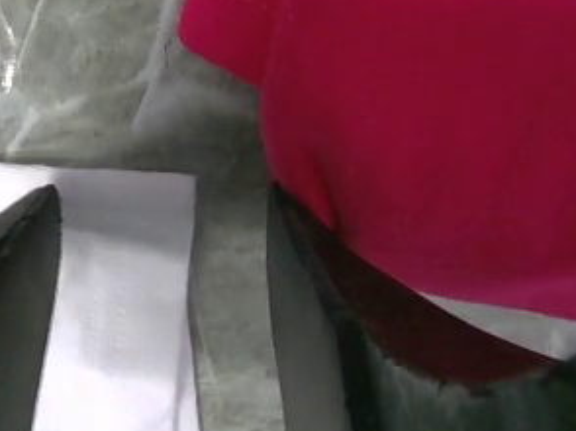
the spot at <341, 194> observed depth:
131 mm
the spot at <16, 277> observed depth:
113 mm
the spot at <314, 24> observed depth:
115 mm
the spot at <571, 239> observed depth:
129 mm
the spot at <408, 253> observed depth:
135 mm
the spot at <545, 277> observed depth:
134 mm
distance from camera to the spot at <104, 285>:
166 mm
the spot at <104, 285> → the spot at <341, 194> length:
63 mm
